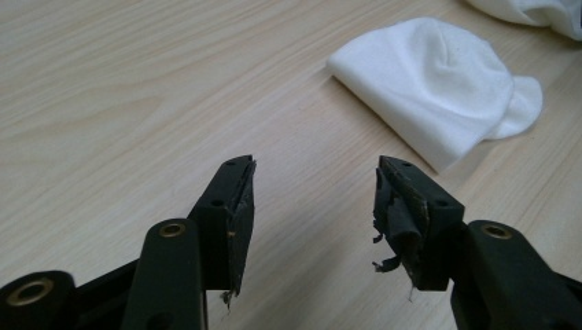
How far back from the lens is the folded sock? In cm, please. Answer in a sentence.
That's 15.1 centimeters.
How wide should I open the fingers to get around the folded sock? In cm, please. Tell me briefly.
Approximately 8.5 centimeters.
